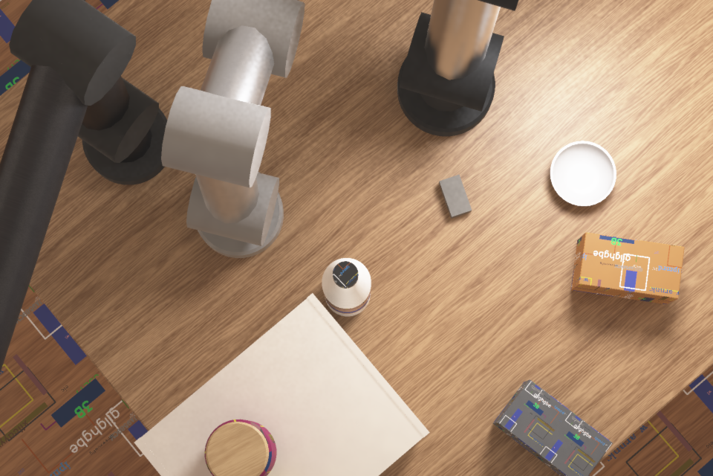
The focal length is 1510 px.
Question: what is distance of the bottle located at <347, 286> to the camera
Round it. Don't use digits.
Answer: One hundred seventy-four centimetres.

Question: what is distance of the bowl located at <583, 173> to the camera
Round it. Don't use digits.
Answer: One hundred ninety-eight centimetres.

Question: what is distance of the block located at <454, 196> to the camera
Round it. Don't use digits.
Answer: One hundred ninety-seven centimetres.

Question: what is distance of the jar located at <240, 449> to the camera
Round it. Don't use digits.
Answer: One hundred fifty-eight centimetres.

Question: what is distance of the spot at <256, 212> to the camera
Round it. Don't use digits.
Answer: One hundred eighty-four centimetres.

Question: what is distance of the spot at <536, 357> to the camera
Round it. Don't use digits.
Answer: One hundred ninety-six centimetres.

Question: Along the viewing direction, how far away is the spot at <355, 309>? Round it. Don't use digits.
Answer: One hundred eighty-nine centimetres.

